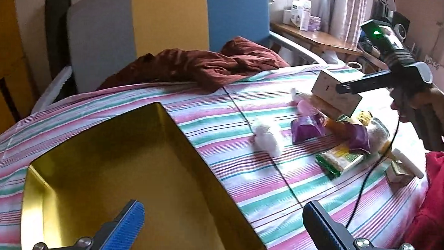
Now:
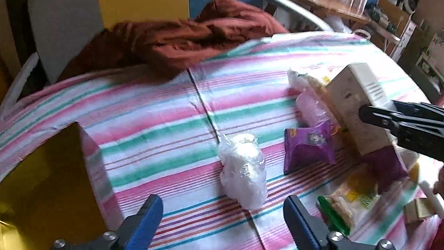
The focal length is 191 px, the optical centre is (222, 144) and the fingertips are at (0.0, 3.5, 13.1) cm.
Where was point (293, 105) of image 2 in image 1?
[296, 110]
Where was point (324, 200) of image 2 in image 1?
[320, 157]
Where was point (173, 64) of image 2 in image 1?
[217, 81]
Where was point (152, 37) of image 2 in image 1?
[199, 62]
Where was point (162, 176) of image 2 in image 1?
[217, 141]
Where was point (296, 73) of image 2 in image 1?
[297, 92]
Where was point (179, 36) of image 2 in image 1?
[217, 63]
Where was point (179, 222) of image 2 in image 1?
[230, 164]
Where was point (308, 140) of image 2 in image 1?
[306, 122]
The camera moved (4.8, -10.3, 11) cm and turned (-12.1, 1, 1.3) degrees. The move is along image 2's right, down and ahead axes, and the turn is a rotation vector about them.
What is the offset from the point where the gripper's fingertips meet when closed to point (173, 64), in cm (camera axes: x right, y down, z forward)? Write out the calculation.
Same point in image 1: (217, 81)
Lens distortion: too large to triangulate
Estimated depth: about 25.5 cm
Right of the camera: about -7.1 cm
Down from the camera: about -11.7 cm
Offset = (right, down, depth) - fingertips = (-7.1, -11.7, 25.5) - (0.0, 3.5, 13.1) = (-7.1, -15.2, 12.4) cm
Between the fingers? no
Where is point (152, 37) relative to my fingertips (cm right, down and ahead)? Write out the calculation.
Same point in image 1: (199, 62)
Lens distortion: too large to triangulate
Estimated depth: about 25.6 cm
Right of the camera: about -11.3 cm
Down from the camera: about -17.2 cm
Offset = (right, down, depth) - fingertips = (-11.3, -17.2, 25.6) - (0.0, 3.5, 13.1) = (-11.3, -20.7, 12.5) cm
Between the fingers? no
